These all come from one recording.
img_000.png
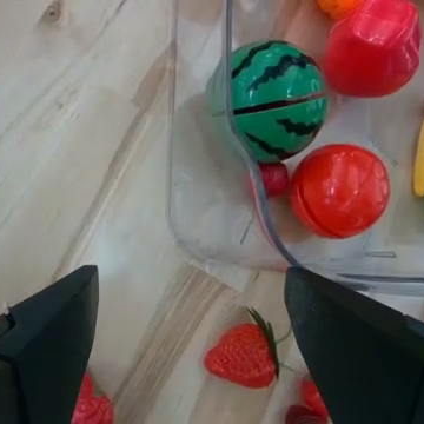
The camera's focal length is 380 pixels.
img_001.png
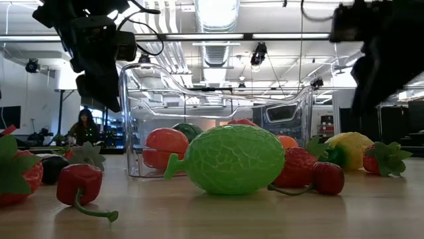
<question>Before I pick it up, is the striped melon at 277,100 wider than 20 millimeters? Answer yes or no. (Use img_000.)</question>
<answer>Yes.</answer>
